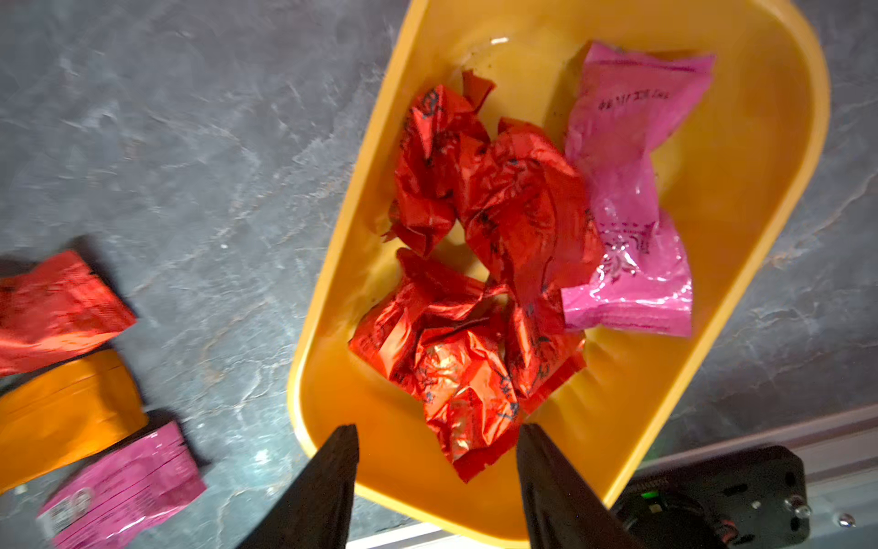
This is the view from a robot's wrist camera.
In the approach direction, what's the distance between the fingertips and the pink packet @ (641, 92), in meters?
0.09 meters
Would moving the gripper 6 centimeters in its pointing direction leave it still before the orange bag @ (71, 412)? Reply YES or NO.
YES
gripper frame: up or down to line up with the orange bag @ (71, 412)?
Down
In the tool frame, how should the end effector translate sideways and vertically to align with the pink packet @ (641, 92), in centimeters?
Right by 9 centimeters; up by 9 centimeters
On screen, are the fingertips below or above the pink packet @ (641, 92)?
Below
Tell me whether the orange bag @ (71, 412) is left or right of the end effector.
Left
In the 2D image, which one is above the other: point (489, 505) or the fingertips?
The fingertips
